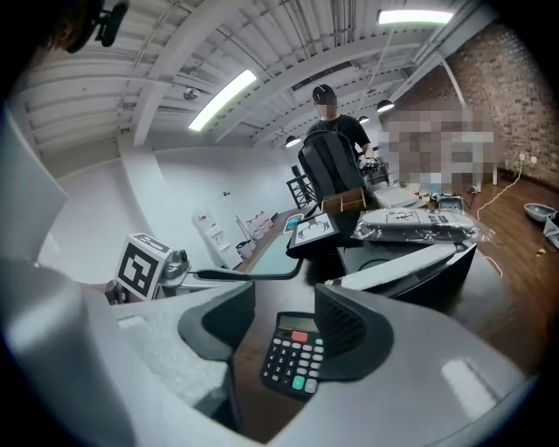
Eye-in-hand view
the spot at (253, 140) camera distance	4.21 m
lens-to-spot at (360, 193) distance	0.55 m
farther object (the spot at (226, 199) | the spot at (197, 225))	the spot at (226, 199)
